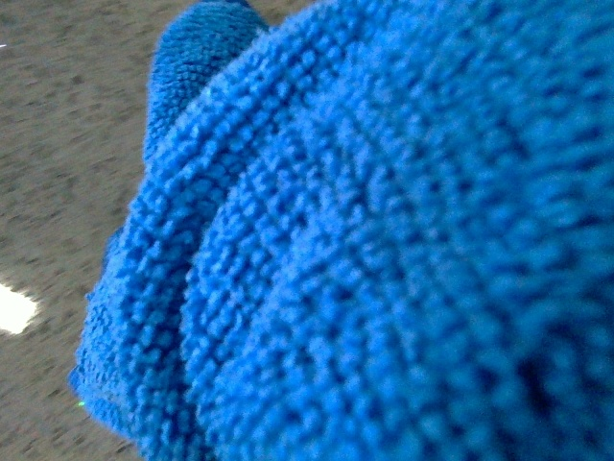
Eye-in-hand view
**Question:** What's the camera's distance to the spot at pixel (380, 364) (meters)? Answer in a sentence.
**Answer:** From where the picture was taken, the spot at pixel (380, 364) is about 0.064 m away.

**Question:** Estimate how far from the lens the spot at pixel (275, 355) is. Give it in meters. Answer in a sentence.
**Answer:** The range from the camera to the spot at pixel (275, 355) is 0.074 m.

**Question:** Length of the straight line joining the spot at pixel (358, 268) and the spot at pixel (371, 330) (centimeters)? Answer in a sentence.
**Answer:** The spot at pixel (371, 330) lies at a distance from the spot at pixel (358, 268) of about 1.2 cm.

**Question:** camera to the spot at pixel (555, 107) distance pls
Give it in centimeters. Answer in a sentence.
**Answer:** The camera sees the spot at pixel (555, 107) at a depth of 6.5 cm.

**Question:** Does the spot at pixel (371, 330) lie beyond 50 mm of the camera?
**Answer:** yes

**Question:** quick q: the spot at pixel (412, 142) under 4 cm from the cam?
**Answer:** no

